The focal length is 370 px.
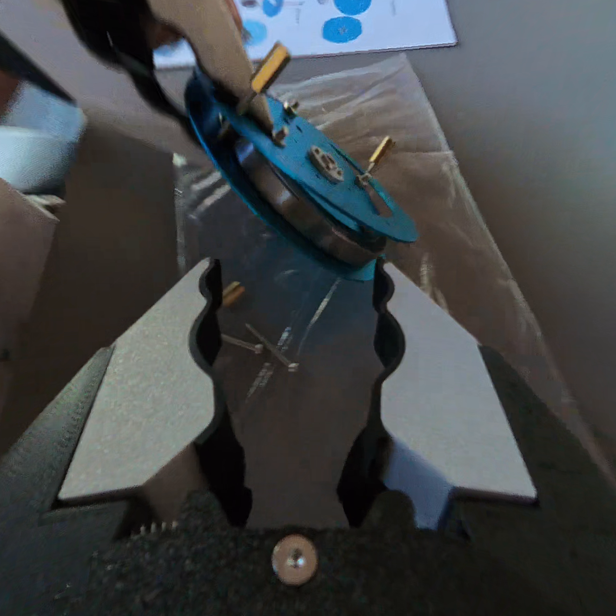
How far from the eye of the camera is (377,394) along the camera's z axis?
79 millimetres

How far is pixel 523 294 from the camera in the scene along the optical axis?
19.5 centimetres

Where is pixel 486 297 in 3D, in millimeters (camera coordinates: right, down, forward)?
(92, -6, 196)

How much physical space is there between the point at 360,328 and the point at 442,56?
0.742 feet

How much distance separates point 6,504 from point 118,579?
2.7cm

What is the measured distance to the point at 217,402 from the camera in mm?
77

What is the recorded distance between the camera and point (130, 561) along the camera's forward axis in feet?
0.163

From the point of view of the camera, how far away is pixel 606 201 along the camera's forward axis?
213 mm

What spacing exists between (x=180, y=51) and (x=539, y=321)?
0.326m

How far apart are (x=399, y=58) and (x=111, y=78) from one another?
8.81 inches

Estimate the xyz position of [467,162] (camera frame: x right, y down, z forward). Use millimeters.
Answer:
(100, -91, 233)

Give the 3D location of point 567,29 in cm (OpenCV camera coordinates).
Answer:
(19.3, -20.8, 27.7)

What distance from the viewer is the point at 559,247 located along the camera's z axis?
20.4 cm

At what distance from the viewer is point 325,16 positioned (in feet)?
1.001

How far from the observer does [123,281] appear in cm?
21.8

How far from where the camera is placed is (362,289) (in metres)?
0.203
